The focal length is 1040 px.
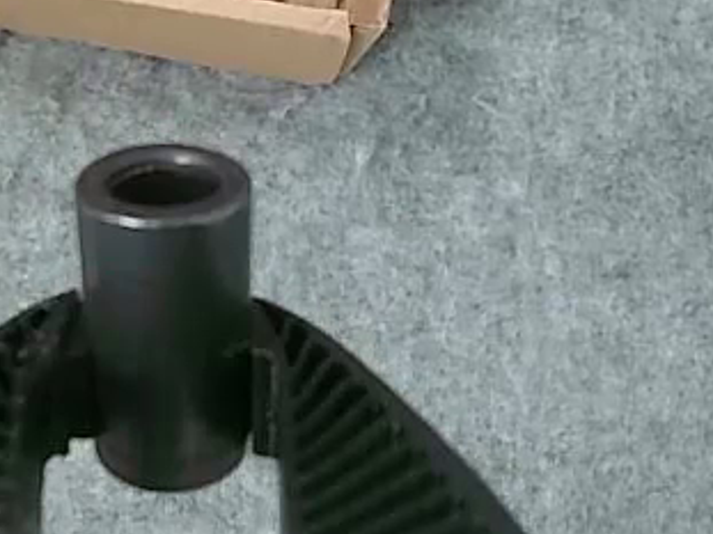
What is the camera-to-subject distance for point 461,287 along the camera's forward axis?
1.037 feet

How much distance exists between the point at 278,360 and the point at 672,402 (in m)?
0.22

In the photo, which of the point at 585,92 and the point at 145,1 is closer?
the point at 145,1

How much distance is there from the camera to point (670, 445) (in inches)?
12.67

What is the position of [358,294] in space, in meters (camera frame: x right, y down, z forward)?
(0.001, 0.008, 0.313)

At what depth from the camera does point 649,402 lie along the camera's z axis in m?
0.32

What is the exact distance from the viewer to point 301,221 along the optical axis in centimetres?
31.2

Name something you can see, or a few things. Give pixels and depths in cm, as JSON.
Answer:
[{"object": "black sleeve", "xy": [168, 237], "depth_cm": 11.5}]

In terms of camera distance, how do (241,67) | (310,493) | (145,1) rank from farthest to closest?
(241,67) > (145,1) > (310,493)

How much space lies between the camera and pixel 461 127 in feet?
1.04

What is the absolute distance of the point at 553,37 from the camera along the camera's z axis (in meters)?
0.32

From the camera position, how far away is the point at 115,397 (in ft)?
0.42

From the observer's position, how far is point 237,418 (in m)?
0.14

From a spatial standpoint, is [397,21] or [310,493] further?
[397,21]

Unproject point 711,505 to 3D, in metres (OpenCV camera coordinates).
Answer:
(0.101, 0.068, 0.323)

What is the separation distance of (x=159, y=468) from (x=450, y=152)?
20.1 centimetres

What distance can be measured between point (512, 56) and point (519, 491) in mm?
129
